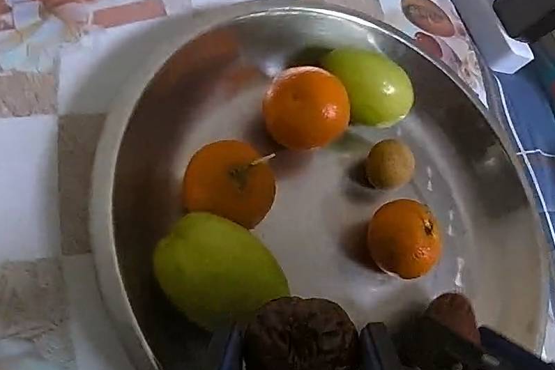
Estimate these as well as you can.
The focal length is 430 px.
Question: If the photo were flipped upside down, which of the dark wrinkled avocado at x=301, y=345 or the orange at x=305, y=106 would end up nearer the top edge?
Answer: the dark wrinkled avocado

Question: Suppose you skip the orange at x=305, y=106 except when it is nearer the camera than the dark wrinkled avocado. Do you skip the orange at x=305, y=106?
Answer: yes

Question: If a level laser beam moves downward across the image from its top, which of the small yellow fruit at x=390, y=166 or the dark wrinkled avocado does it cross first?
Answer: the small yellow fruit

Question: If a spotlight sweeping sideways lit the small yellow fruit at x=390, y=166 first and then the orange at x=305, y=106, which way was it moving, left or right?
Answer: left

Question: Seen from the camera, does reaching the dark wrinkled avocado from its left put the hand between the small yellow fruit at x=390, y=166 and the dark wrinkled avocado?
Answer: no

